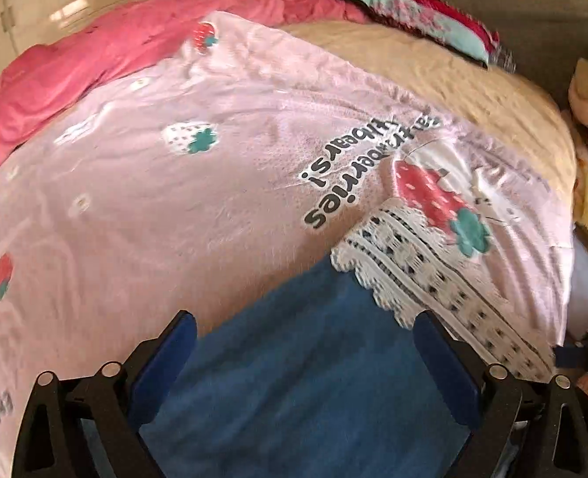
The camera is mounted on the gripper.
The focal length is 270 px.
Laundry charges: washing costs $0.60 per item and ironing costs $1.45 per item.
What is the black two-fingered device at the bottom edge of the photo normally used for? Gripping and picking up objects
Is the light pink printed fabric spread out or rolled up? Spread out
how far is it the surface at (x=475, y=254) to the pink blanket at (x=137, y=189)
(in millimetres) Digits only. 306
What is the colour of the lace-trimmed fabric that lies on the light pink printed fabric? Blue
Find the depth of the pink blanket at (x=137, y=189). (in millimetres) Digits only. 231
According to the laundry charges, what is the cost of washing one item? Washing one item costs $0.60.
